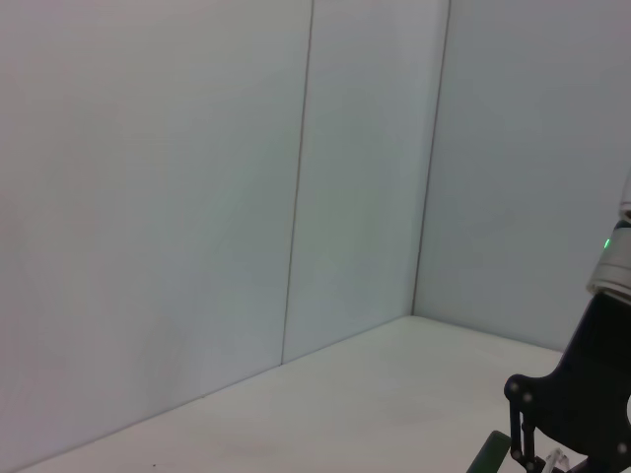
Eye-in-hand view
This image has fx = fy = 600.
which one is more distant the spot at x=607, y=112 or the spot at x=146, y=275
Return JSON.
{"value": "spot at x=607, y=112"}
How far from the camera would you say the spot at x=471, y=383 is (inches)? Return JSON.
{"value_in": 30.5}
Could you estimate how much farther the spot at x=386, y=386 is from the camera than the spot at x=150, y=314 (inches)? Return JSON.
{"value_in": 6.6}
